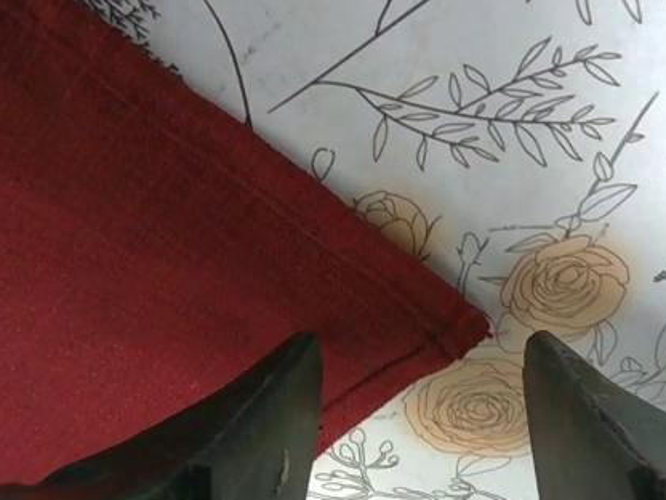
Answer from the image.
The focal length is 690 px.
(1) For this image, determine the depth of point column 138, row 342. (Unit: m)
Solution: 0.164 m
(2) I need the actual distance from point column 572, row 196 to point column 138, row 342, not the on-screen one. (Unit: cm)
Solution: 10.2 cm
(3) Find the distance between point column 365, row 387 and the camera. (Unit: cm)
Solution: 16.4 cm
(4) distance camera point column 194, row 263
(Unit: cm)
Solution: 14.8 cm
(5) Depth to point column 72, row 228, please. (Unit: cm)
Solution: 14.6 cm
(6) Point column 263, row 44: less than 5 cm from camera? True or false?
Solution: false
